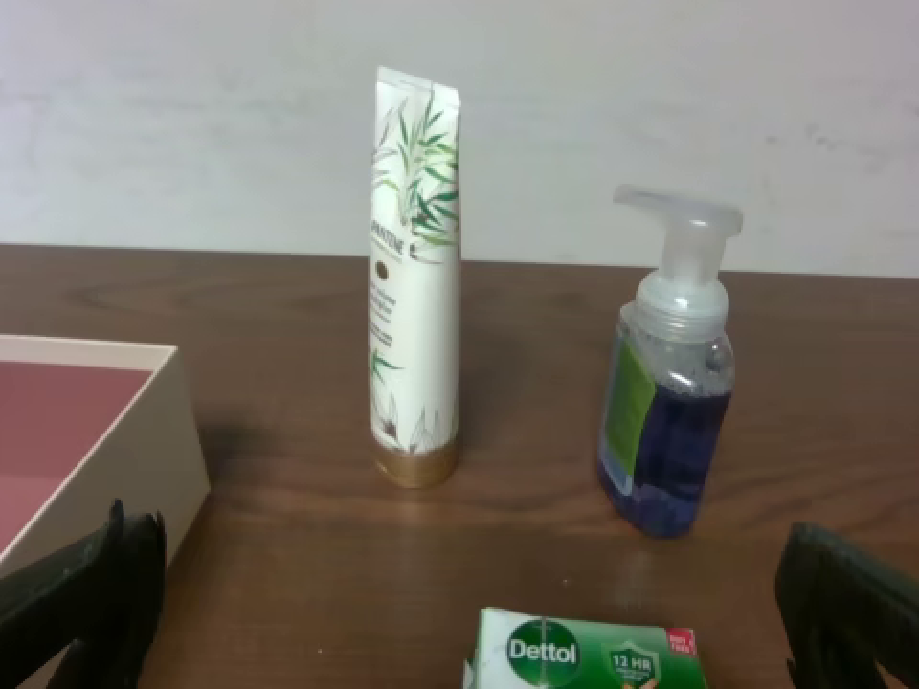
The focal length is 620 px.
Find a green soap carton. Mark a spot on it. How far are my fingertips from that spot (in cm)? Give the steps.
Where the fingertips would meet: pixel (467, 569), depth: about 9.5 cm
Green soap carton: pixel (540, 651), depth: about 23.0 cm
Forward = object depth - fingertip depth = 23.0 - 9.5 = 13.5 cm
Right of the fingertips: about 2.7 cm
Down from the fingertips: about 8.1 cm
Straight-line distance = sqrt(forward^2 + right^2 + down^2) = sqrt(13.5^2 + 2.7^2 + 8.1^2) = 16.0 cm
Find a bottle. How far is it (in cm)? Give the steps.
Location: (672, 360)
Edge pixels: (613, 359), (734, 367)
Size in pixels = sqrt((734 - 613)^2 + (367 - 359)^2) = 121 px
Actual size: about 5.6 cm
Distance = focal length * actual size / size in pixels = 620 * 5.6 / 121 = 28.7 cm
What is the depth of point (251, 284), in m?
0.55
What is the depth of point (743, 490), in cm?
35.1
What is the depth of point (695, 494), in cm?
30.7
